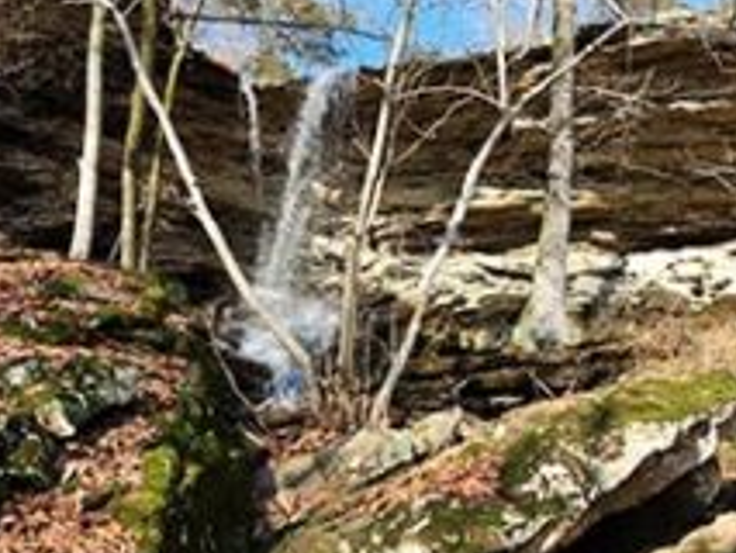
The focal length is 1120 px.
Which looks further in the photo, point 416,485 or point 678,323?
point 678,323

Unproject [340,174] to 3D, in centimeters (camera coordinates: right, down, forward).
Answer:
(-45, -180, 1972)

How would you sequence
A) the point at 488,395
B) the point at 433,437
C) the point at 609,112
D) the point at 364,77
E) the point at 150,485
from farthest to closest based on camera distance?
the point at 364,77 > the point at 609,112 > the point at 488,395 > the point at 433,437 > the point at 150,485

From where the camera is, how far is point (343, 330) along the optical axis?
9095mm

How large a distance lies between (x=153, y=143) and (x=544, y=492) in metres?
9.23

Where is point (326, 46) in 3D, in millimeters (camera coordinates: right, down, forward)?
(-766, -4461, 21693)

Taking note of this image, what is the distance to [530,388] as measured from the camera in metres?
12.8

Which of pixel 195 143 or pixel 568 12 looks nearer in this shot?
pixel 568 12

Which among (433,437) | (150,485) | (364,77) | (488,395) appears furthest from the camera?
(364,77)

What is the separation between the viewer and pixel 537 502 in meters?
6.27

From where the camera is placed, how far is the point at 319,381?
9015mm

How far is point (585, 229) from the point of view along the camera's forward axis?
1786cm

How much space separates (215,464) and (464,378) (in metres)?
6.93

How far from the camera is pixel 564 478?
21.1 ft

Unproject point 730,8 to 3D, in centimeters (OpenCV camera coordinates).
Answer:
(523, -384, 1577)

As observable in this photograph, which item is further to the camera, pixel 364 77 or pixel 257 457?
pixel 364 77

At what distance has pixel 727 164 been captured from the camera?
16.7 m

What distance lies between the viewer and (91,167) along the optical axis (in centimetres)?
1237

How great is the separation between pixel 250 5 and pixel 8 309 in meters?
18.9

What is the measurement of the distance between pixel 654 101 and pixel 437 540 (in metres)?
11.0

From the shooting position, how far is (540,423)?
6.91 m

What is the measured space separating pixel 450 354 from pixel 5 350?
28.3ft

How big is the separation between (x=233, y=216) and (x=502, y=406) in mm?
8401
